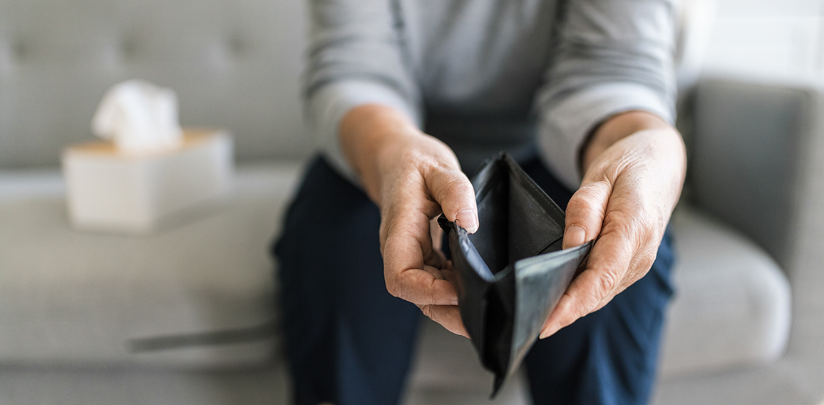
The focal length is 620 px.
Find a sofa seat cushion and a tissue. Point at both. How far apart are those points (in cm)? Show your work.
Sofa seat cushion: at (722, 300), depth ~ 67.2 cm
Tissue: at (138, 118), depth ~ 78.6 cm
Difference across the image ~ 71.0 cm
Depth difference = 78.6 - 67.2 = 11.4 cm
Total distance = sqrt(difference across the image**2 + depth difference**2) = sqrt(71.0**2 + 11.4**2) = 71.9 cm
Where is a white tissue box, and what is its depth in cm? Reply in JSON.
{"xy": [145, 182], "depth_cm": 75.8}
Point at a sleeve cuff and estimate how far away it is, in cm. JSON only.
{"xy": [584, 120], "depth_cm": 55.2}
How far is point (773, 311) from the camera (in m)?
0.688
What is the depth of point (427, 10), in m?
0.698
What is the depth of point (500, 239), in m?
0.404
